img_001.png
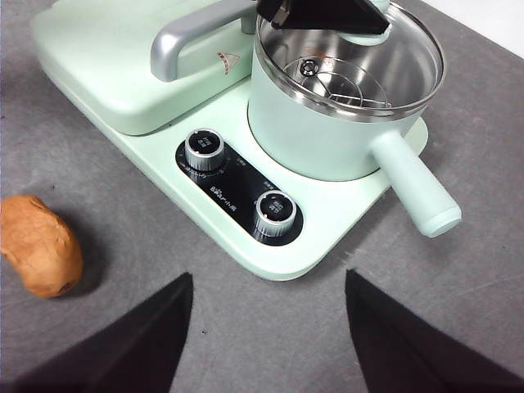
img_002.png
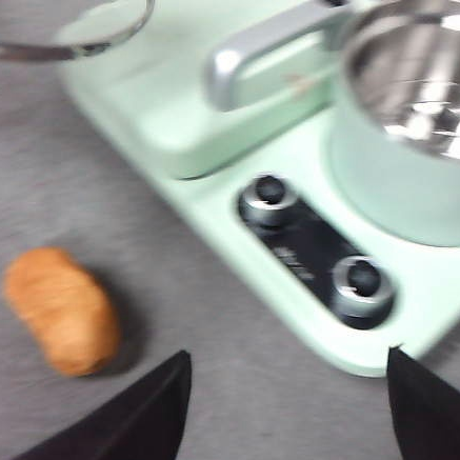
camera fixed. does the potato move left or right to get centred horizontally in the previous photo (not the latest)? right
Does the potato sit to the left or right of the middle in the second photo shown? left
